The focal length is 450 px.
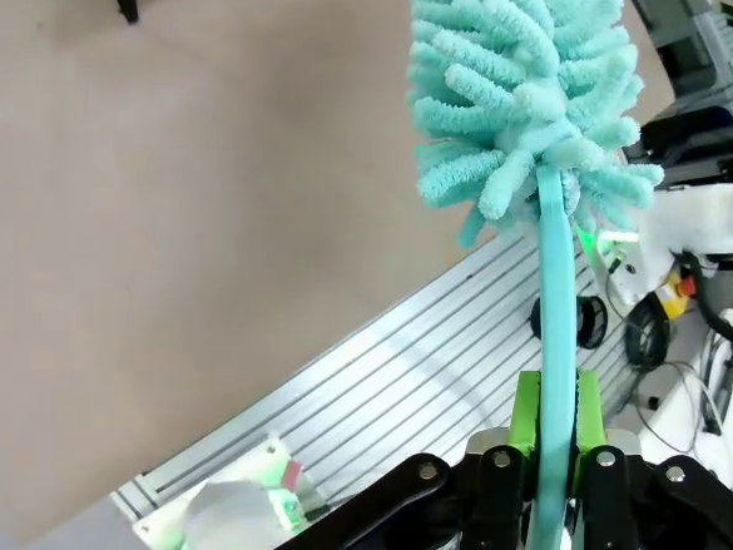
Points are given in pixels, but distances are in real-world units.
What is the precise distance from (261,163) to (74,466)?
0.337 metres

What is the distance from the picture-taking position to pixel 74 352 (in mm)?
323

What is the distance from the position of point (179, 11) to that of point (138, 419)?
40.0cm

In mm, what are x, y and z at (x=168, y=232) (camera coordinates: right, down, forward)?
(-179, -40, 381)

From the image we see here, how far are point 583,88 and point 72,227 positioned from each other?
378 mm

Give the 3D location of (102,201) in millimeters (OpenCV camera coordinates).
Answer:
(-230, -67, 346)

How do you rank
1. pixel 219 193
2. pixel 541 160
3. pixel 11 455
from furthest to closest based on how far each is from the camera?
pixel 219 193
pixel 11 455
pixel 541 160

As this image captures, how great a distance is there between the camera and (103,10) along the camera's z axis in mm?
338

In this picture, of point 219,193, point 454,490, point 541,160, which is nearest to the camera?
point 454,490

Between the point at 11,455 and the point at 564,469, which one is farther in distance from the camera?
the point at 11,455

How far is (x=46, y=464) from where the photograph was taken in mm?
294

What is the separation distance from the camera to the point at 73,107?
327 mm

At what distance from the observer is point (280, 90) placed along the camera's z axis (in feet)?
1.467

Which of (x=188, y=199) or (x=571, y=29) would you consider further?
(x=188, y=199)

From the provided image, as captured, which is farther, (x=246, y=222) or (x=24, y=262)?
(x=246, y=222)

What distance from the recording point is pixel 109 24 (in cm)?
34.3

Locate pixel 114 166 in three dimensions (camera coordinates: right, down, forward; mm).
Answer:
(-223, -99, 353)

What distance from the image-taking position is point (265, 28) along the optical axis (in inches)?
17.17

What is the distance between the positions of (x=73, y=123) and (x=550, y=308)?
1.316 ft

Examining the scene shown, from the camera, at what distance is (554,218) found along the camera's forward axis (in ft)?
0.434

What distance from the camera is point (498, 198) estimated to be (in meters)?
0.129

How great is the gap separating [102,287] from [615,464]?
382 mm

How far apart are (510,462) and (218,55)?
0.451 m
